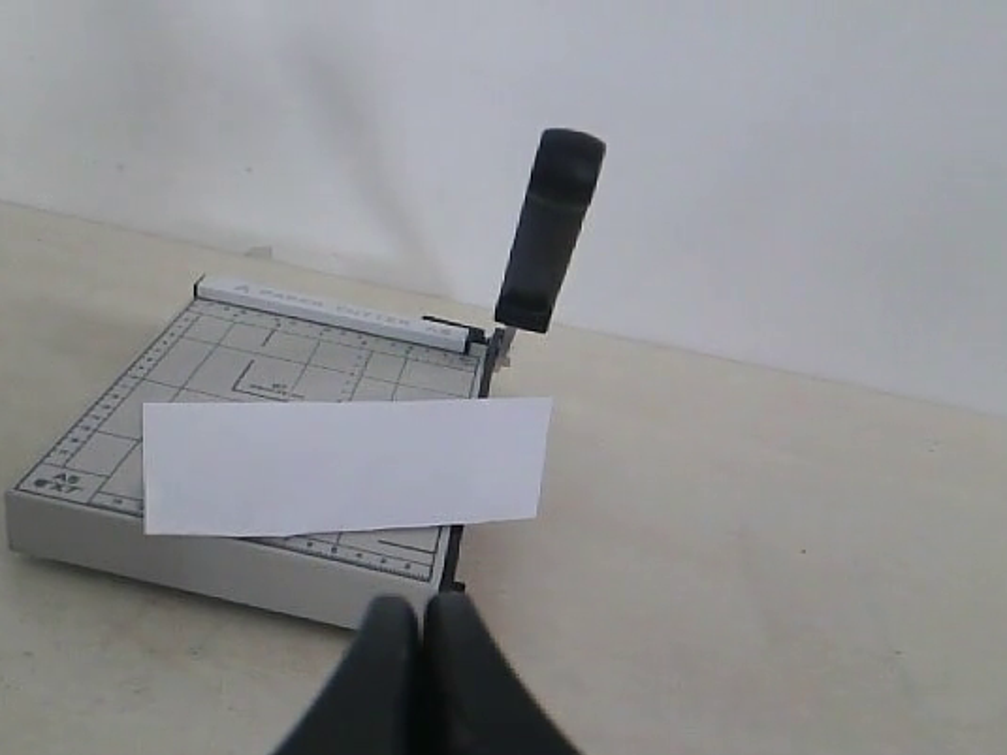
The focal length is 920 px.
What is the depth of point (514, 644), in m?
0.40
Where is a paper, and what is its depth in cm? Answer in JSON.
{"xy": [234, 469], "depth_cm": 40.4}
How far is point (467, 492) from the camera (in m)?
0.41
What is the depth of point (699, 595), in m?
0.44
